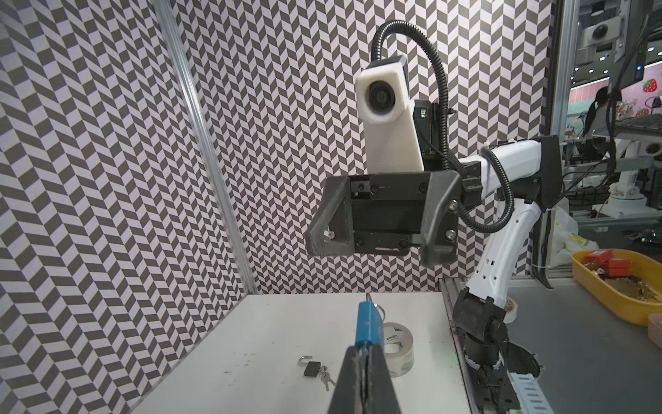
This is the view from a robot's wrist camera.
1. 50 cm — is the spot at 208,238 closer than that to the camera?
No
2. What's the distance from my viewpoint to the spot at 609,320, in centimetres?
53.1 cm
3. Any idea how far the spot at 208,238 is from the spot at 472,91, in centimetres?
90.0 cm
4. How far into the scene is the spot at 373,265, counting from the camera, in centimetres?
82.3 cm
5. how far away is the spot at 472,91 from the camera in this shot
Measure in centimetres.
62.0 cm
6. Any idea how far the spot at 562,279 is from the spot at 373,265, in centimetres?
56.5 cm
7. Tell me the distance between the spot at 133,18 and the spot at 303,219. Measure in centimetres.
64.6 cm
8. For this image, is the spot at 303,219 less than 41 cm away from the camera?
No
